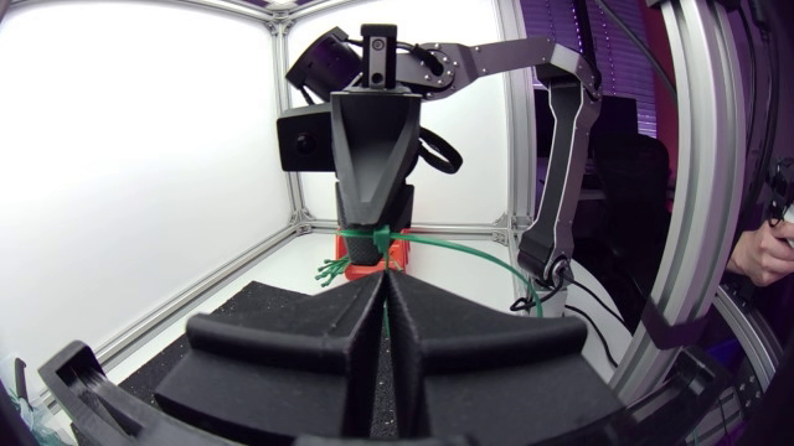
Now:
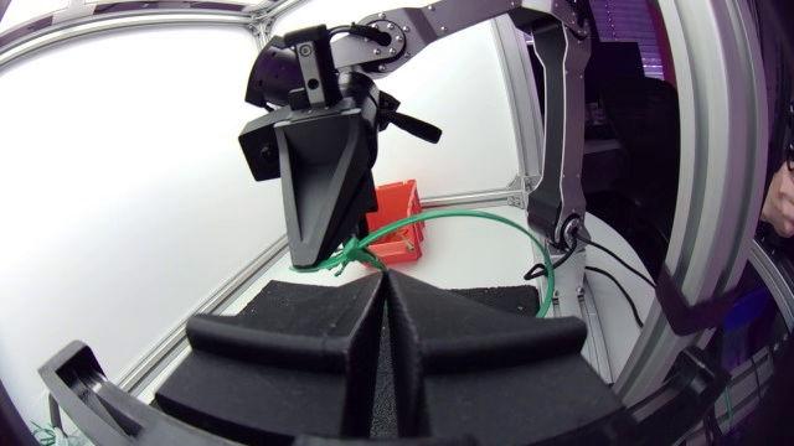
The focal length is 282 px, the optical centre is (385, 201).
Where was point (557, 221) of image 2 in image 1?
[548, 260]
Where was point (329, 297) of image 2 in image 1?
on the gripper
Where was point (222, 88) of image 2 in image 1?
[233, 81]
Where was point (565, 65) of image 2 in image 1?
[576, 121]
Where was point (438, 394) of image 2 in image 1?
on the gripper
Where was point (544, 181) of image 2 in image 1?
[538, 221]
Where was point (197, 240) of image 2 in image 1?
[183, 230]
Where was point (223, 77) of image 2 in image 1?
[236, 70]
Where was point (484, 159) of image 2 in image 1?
[475, 194]
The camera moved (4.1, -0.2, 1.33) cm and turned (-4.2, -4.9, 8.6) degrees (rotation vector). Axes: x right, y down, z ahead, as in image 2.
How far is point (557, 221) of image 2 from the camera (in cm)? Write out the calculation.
Same point in image 1: (548, 260)
Lens distortion: too large to triangulate
Depth by eye ≈ 29.9 cm
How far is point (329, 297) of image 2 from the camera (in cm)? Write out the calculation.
Same point in image 1: it moves with the camera, so can't triangulate
Depth by eye ≈ 6.7 cm
